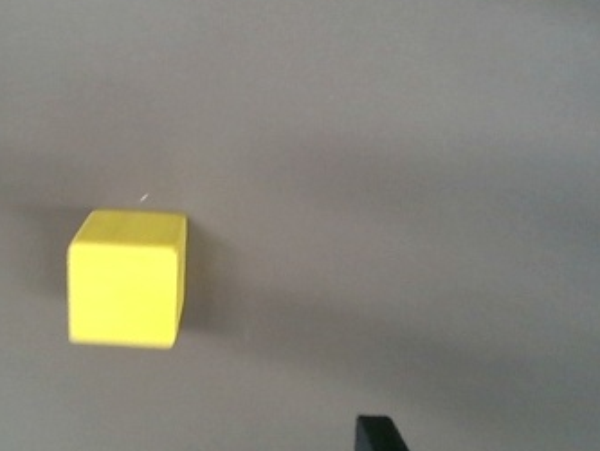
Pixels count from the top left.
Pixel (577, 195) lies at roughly 35 centimetres from the camera.
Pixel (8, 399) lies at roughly 38 centimetres from the camera.
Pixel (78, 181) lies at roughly 34 centimetres from the camera.
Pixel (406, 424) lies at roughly 40 centimetres from the camera.
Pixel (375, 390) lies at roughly 39 centimetres from the camera.
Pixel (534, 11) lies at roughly 32 centimetres from the camera.
